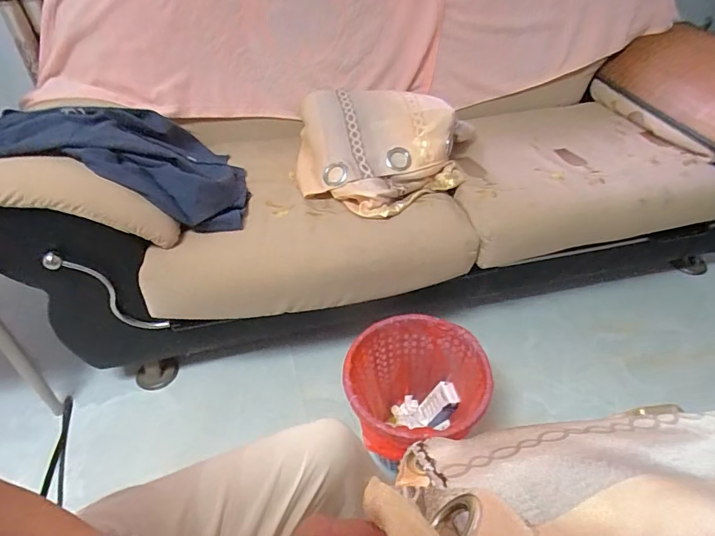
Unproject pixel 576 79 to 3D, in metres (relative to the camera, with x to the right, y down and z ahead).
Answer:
(0.736, -0.631, 1.457)

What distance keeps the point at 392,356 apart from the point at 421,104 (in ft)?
2.158

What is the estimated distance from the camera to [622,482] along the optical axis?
1.350 ft

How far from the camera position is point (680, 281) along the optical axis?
4.549 ft

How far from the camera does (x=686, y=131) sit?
1229 millimetres

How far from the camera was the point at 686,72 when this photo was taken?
1.286 m

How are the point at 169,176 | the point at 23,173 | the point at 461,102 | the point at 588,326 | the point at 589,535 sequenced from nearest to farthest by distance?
the point at 589,535
the point at 23,173
the point at 169,176
the point at 588,326
the point at 461,102

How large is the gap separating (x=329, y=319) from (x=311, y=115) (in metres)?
0.582

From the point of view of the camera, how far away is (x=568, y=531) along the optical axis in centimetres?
39.9

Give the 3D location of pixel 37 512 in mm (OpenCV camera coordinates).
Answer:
(-194, 148, 271)

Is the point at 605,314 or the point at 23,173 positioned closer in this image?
the point at 23,173

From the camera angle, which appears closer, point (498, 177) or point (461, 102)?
point (498, 177)

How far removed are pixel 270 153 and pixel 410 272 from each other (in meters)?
0.575

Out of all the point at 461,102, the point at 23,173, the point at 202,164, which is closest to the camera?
the point at 23,173

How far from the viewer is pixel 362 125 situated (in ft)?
3.844

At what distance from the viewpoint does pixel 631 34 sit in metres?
1.423

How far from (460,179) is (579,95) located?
72.8 cm

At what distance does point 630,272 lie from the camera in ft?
4.634

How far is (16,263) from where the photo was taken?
87.2 cm

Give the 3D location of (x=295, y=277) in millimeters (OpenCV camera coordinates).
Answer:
(-137, 22, 970)

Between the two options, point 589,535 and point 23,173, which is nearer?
point 589,535

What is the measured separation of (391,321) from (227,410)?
0.506 meters

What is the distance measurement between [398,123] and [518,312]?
0.655 m
